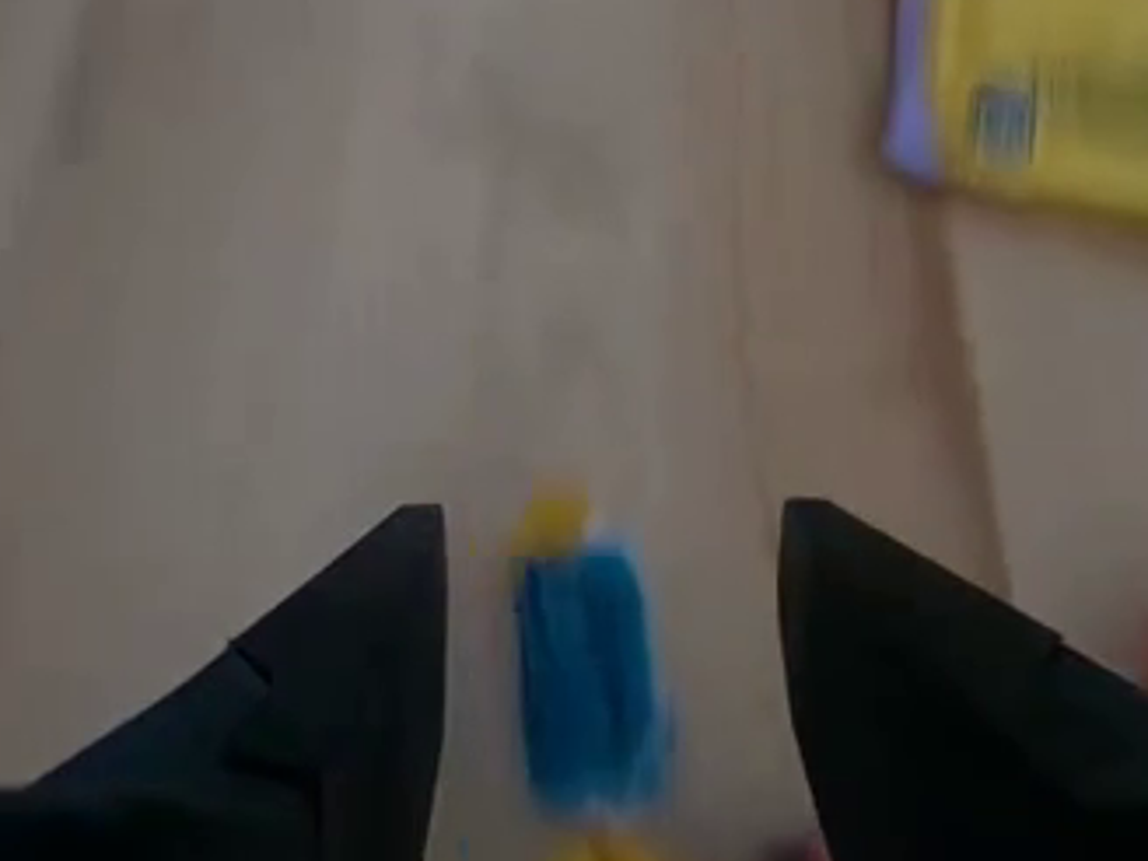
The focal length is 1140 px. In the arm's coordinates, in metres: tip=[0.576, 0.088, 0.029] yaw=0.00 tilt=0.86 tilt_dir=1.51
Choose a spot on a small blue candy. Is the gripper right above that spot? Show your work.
Small blue candy: pixel (582, 680)
Spot straight below the gripper: (554, 617)
Offset right in the image ≈ 0.003 m
Offset up in the image ≈ -0.007 m
Image right, in the arm's axes = (cos(yaw), sin(yaw)) = (cos(0.00), sin(0.00)) = (1.000, 0.000)
Image up, in the arm's axes = (-sin(yaw), cos(yaw)) = (0.000, 1.000)
Move = offset right * image right + offset up * image up = 0.003 * (1.000, 0.000) + (-0.007) * (0.000, 1.000) = (0.003, -0.007) m
Target = tip + move = (0.576, 0.088) + (0.003, -0.007) = (0.579, 0.081) m
Length of the move = sqrt(0.003^2 + (-0.007)^2) = 0.008 m
Lined up (within 0.02 m)? 0.008 < 0.02, so yes
